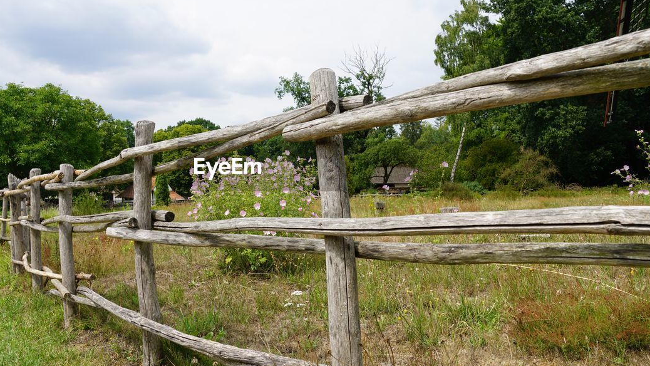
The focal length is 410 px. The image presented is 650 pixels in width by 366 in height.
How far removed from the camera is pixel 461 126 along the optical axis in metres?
30.0

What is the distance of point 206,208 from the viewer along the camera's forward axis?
656cm

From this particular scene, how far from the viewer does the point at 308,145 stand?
37798 mm

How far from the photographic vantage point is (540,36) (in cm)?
2380

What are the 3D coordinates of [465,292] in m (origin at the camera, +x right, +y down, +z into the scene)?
(1.53, 1.20, 4.62)

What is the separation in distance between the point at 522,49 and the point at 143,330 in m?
26.6

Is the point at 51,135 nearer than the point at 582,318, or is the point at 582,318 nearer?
the point at 582,318

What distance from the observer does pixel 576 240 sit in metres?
5.63

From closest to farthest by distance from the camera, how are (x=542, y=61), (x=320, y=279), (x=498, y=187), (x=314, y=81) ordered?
(x=542, y=61) < (x=314, y=81) < (x=320, y=279) < (x=498, y=187)

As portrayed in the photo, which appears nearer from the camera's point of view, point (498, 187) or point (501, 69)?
point (501, 69)

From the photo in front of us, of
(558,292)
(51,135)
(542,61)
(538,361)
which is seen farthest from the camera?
(51,135)

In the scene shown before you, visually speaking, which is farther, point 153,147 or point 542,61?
point 153,147

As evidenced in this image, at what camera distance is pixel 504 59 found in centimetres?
2531

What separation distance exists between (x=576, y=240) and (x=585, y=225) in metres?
4.56

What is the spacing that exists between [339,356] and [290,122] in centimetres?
148

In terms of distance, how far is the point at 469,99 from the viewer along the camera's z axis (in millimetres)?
1996

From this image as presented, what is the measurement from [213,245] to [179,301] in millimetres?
2203

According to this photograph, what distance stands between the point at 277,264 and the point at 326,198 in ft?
12.5

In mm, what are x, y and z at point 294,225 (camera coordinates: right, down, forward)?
(-201, 276, 2639)

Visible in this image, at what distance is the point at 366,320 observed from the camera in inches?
162

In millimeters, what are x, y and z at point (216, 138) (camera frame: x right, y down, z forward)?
(-853, -349, 3131)

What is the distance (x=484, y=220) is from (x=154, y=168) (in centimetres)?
303

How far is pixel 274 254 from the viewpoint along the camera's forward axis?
619 centimetres
